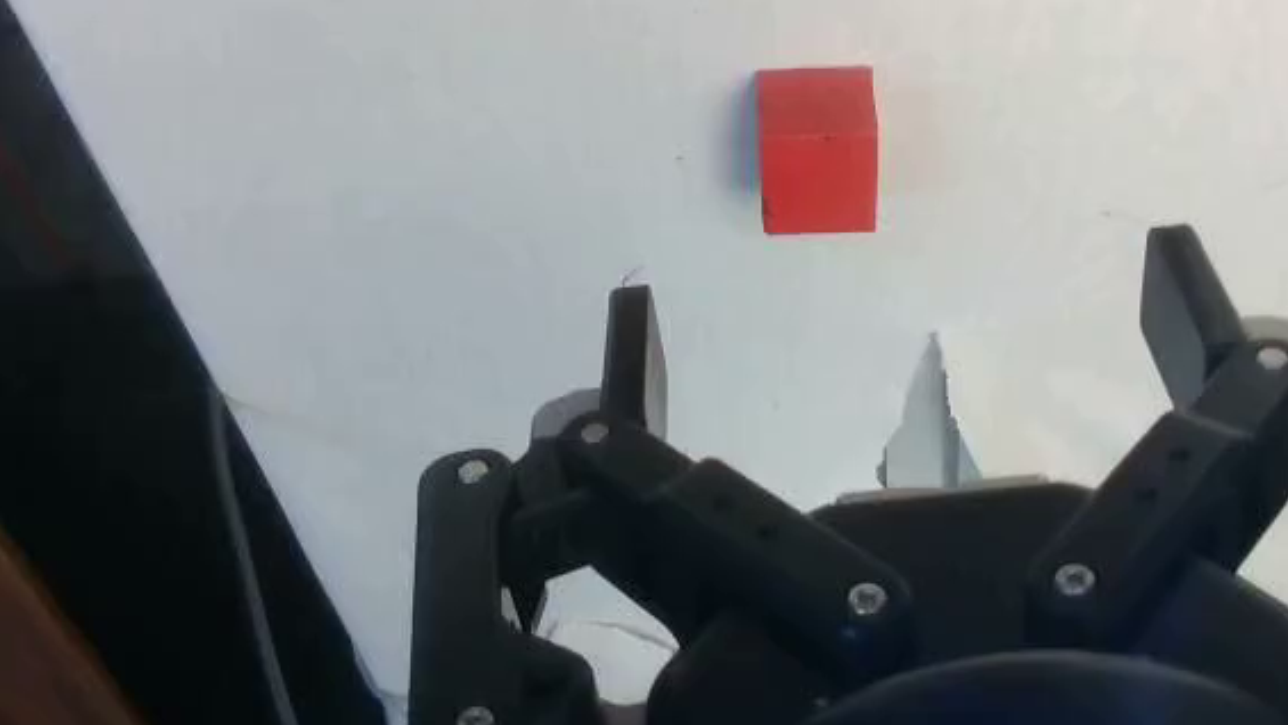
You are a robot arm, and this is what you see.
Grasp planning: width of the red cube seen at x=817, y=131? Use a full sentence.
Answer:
Width-wise, the red cube seen at x=817, y=131 comes in at 47 mm.
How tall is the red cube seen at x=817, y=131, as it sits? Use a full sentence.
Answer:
As it sits, the red cube seen at x=817, y=131 is 51 mm tall.
